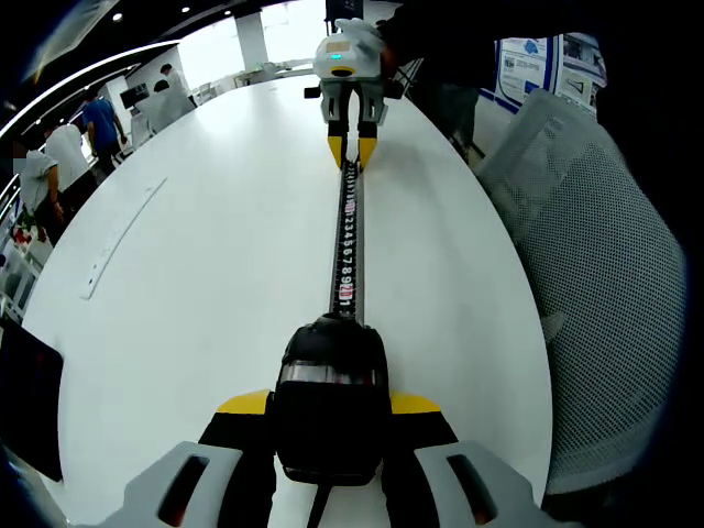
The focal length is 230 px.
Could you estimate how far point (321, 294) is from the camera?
195 millimetres

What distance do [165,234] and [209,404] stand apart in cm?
24.6

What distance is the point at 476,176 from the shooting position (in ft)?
0.996

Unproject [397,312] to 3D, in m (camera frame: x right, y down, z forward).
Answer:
(0.046, 0.026, 0.182)

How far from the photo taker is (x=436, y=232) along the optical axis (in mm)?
227

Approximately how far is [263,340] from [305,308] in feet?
0.141

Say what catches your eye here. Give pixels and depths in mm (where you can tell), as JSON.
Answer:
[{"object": "black tape measure case", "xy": [331, 396], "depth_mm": 73}, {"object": "grey mesh chair", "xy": [600, 275]}]

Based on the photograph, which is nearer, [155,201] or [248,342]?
[248,342]

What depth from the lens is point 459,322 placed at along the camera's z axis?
172 mm

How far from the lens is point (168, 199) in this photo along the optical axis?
12.51 inches

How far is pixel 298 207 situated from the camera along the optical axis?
0.260m

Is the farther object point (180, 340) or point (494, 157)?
point (494, 157)

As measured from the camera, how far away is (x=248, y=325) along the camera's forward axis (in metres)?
0.182

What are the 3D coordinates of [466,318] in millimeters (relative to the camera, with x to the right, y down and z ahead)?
(107, 32, 174)

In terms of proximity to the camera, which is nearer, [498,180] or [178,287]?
[178,287]

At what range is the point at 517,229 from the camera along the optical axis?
0.244 metres

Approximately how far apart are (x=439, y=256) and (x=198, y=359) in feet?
0.780

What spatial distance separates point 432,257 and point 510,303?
0.090m
